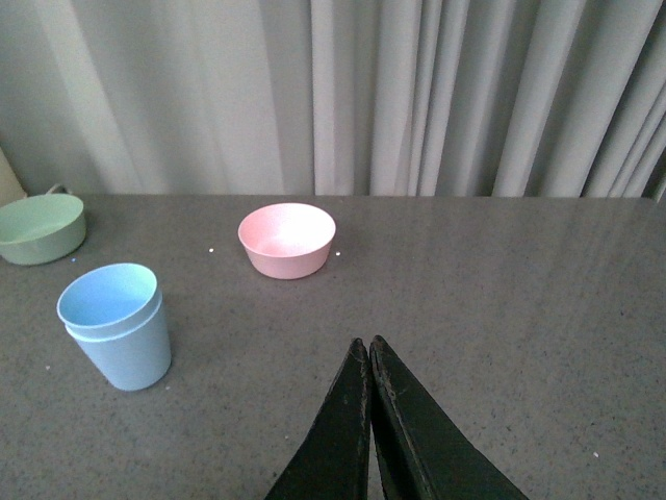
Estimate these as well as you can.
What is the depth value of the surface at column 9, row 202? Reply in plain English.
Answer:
Somewhere near 60.6 cm.
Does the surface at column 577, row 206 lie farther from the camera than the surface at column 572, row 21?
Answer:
Yes.
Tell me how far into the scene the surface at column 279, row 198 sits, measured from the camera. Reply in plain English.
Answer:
Depth: 68.0 cm.
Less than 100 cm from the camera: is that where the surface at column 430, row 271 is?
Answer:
Yes.
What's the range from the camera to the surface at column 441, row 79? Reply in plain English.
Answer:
Depth: 55.2 cm.
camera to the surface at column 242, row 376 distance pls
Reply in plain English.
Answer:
Somewhere near 38.9 cm.
